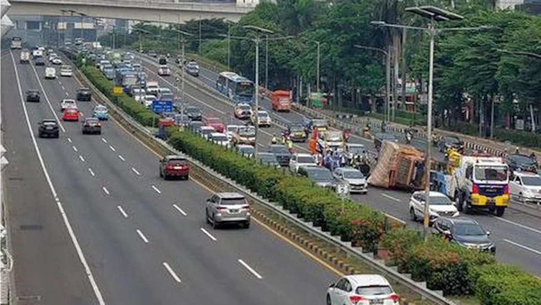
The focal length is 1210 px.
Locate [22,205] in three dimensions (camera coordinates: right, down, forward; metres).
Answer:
(-10.72, 2.29, 52.09)

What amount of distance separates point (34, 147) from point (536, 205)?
110 ft

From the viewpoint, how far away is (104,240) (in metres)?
43.1

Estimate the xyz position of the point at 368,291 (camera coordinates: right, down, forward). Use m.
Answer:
(2.30, 3.27, 28.31)

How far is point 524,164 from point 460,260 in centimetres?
4153

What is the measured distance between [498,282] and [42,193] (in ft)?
108

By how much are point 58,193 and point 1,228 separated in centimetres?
2167

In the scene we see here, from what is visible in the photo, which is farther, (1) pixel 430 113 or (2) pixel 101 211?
(2) pixel 101 211

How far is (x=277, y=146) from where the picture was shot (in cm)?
7550

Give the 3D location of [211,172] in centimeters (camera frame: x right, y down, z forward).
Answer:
(-304, 102, 6262)

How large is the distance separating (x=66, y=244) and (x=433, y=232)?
12.8 metres

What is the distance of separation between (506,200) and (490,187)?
1.19m

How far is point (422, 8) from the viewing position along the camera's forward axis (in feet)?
123

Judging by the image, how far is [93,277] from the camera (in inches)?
1404

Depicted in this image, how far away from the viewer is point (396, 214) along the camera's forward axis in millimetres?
52906

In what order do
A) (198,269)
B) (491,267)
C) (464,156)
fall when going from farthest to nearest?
(464,156) > (198,269) > (491,267)

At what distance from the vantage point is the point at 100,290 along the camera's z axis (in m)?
33.7

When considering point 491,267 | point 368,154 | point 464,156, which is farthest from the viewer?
point 368,154

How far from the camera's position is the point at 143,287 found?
34.0m

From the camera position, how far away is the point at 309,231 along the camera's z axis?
4294 centimetres

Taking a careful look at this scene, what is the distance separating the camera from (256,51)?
65875 mm

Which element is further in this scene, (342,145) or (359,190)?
(342,145)

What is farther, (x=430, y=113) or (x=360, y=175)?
(x=360, y=175)
